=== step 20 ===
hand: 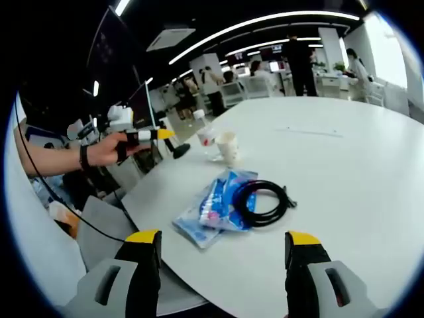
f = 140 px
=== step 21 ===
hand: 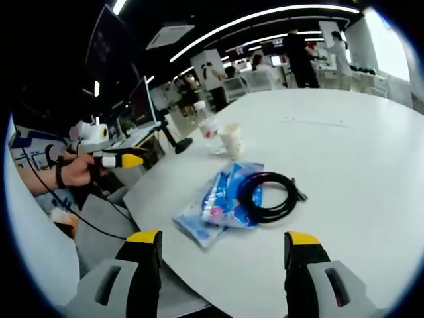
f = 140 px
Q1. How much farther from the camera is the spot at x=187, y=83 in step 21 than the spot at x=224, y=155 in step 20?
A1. 125.9 in

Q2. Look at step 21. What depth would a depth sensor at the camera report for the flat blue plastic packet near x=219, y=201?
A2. 10.7 in

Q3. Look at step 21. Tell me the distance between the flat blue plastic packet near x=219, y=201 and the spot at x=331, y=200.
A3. 8.8 in

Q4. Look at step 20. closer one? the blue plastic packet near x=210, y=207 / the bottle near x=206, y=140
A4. the blue plastic packet

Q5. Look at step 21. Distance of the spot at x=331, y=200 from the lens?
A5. 7.5 in

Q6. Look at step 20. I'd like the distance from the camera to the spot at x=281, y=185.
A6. 12.1 in

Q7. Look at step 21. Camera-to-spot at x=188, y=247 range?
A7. 9.3 in

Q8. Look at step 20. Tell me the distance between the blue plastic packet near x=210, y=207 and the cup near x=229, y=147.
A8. 7.2 in

